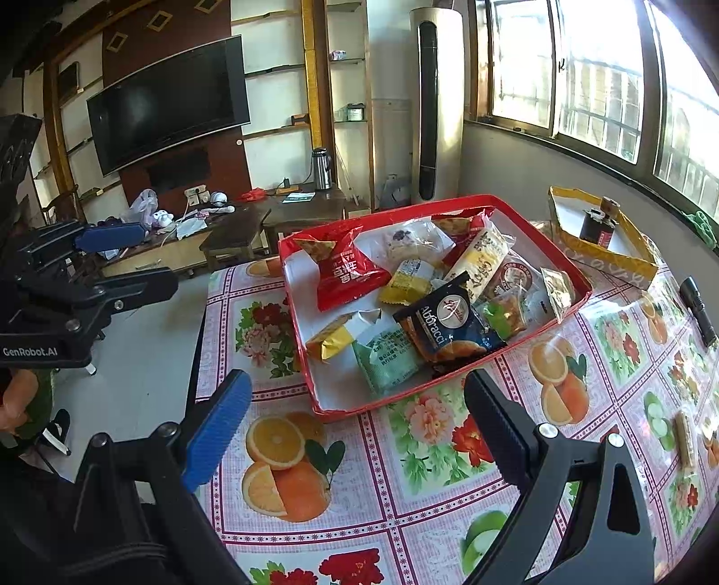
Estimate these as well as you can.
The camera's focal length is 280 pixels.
Provide the 3D position vector of the green packet in the camera's frame, axes x right, y down, z forward, in m.
[0.023, 0.045, 0.194]

